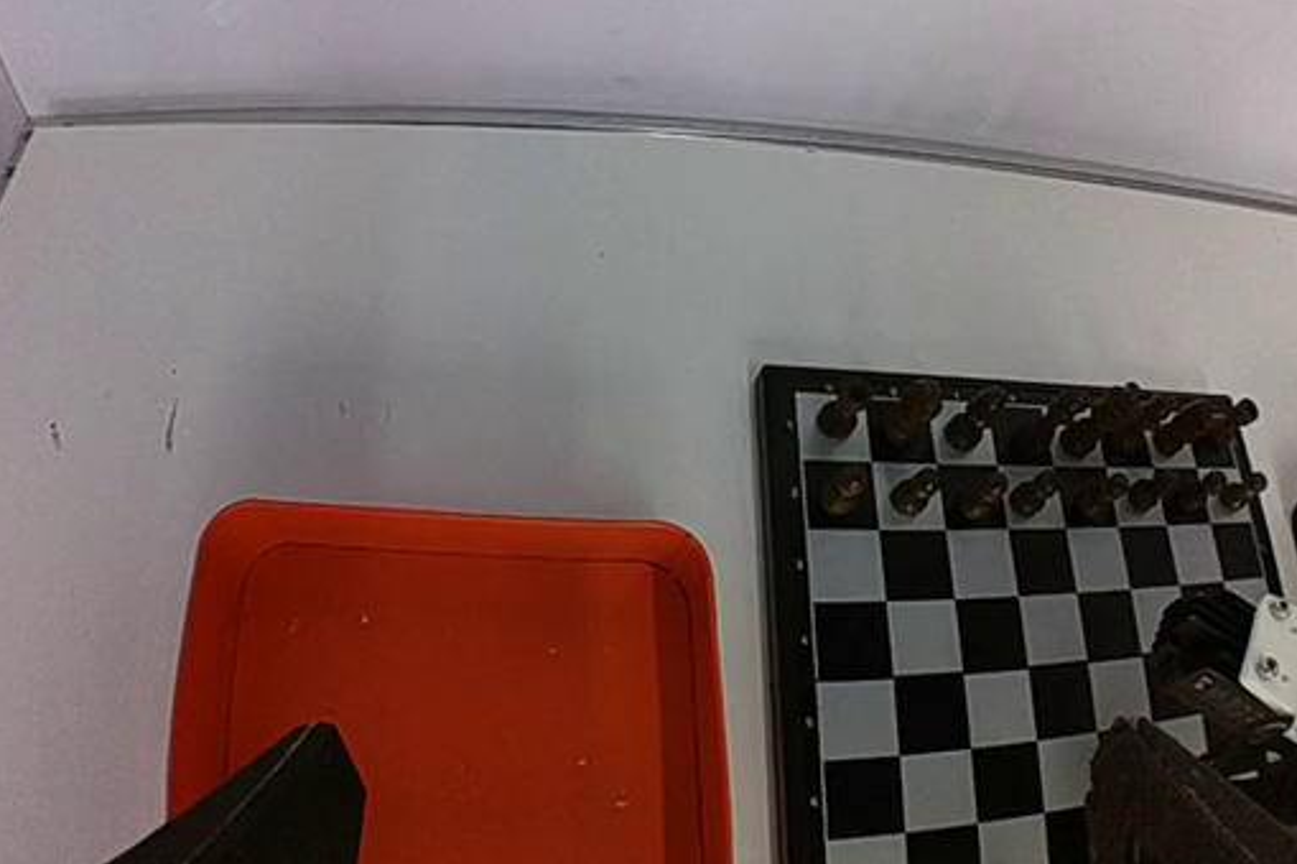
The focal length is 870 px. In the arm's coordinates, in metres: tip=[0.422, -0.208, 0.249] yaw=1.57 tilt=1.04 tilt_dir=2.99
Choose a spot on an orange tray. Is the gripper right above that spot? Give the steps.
Orange tray: pixel (510, 674)
Where the gripper would land: (570, 823)
Error right in the image ≈ -0.025 m
Error up in the image ≈ 0.057 m
Image right, in the arm's axes = (cos(yaw), sin(yaw)) = (cos(1.57), sin(1.57)) = (0.001, 1.000)
Image up, in the arm's axes = (-sin(yaw), cos(yaw)) = (-1.000, 0.001)
Move = error right × image right + error up × image up = -0.025 × (0.001, 1.000) + 0.057 × (-1.000, 0.001) = (-0.057, -0.025) m
New position = tip + move = (0.422, -0.208) + (-0.057, -0.025) = (0.365, -0.233) m
Distance to move = √((-0.057)² + (-0.025)²) = 0.062 m
Lined up (within 0.02 m)? 0.062 ≥ 0.02, so no
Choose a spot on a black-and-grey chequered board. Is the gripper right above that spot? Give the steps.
Black-and-grey chequered board: pixel (954, 663)
Where the gripper would land: (570, 823)
Error right in the image ≈ 0.152 m
Error up in the image ≈ 0.065 m
Image right, in the arm's axes = (cos(yaw), sin(yaw)) = (cos(1.57), sin(1.57)) = (0.001, 1.000)
Image up, in the arm's axes = (-sin(yaw), cos(yaw)) = (-1.000, 0.001)
Move = error right × image right + error up × image up = 0.152 × (0.001, 1.000) + 0.065 × (-1.000, 0.001) = (-0.065, 0.152) m
New position = tip + move = (0.422, -0.208) + (-0.065, 0.152) = (0.357, -0.056) m
Distance to move = √((-0.065)² + 0.152²) = 0.165 m
Lined up (within 0.02 m)? 0.165 ≥ 0.02, so no
